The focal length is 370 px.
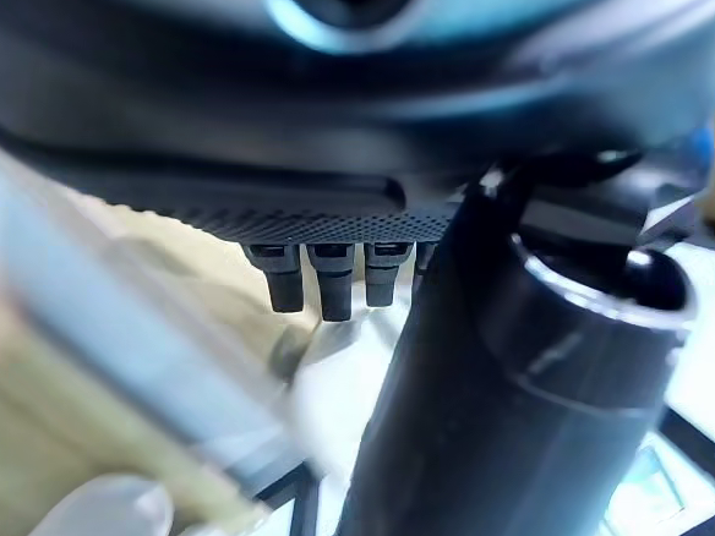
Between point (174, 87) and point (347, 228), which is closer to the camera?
point (174, 87)

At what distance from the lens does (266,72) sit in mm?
46

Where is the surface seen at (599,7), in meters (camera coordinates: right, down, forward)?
(0.026, -0.028, 0.040)

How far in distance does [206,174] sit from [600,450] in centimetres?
7.6

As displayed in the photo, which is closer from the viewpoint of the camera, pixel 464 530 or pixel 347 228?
pixel 464 530

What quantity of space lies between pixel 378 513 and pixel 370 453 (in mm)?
11

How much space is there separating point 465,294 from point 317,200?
0.030m

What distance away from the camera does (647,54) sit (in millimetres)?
42

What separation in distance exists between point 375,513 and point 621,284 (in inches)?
2.48

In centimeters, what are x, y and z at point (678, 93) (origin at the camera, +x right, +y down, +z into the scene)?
(4.1, -2.2, 4.6)

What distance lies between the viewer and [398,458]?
0.224 feet

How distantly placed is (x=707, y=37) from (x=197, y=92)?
0.202 ft

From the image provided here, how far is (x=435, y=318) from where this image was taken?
63mm

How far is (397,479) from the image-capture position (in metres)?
0.069

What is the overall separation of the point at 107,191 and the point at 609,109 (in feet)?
0.248

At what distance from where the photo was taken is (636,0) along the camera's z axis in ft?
0.127

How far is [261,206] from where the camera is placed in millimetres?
68

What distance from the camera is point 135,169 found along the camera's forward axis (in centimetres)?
6.1

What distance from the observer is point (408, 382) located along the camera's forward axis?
67mm

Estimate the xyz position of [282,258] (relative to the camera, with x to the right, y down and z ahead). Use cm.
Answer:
(-2.6, -0.3, 13.2)
